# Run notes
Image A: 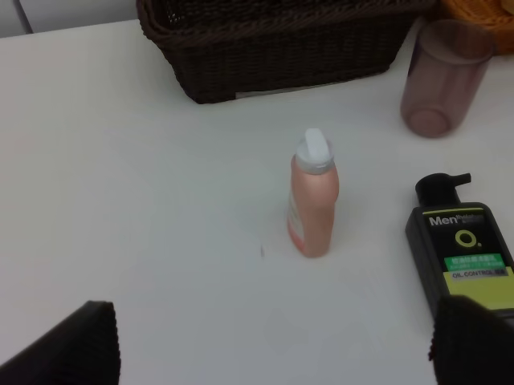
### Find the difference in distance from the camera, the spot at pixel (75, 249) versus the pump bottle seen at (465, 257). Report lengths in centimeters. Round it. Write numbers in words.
Six centimetres.

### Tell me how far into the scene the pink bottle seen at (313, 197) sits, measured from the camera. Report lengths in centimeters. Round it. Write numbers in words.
Thirty-five centimetres.

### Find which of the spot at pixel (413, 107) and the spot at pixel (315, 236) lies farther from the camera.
The spot at pixel (413, 107).

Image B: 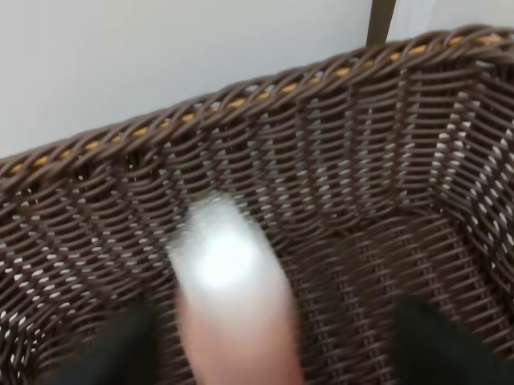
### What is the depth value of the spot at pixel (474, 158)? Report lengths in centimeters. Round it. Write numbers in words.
Twenty-four centimetres.

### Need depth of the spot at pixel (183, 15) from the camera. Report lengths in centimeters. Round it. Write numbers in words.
Twenty-one centimetres.

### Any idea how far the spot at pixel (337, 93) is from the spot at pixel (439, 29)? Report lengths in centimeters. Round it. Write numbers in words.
Six centimetres.

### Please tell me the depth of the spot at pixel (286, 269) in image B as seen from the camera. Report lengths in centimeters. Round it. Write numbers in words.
Twenty-six centimetres.

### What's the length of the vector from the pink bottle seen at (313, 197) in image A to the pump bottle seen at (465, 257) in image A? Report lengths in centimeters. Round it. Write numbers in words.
Thirteen centimetres.

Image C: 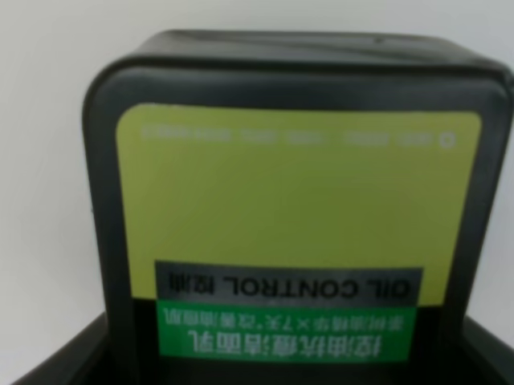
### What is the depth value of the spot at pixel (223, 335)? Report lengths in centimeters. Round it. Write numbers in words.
Nine centimetres.

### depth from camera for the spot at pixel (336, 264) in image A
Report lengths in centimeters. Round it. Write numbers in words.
Forty-two centimetres.

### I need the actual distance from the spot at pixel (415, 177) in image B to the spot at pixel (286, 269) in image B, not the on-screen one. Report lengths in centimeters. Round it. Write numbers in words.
Eight centimetres.

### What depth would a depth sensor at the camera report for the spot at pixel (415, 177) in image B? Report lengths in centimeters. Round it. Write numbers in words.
Twenty-six centimetres.

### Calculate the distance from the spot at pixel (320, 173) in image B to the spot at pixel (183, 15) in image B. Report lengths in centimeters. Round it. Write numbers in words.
Ten centimetres.

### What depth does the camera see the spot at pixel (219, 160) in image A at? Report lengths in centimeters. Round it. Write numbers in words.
Forty-nine centimetres.

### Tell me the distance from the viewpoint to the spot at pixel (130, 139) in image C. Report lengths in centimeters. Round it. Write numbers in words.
Eight centimetres.

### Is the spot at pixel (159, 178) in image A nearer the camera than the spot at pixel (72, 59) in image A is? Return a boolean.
True

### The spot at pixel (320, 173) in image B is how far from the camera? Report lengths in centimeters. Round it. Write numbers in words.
Twenty-four centimetres.

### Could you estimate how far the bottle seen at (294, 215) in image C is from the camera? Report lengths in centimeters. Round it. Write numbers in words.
Eight centimetres.

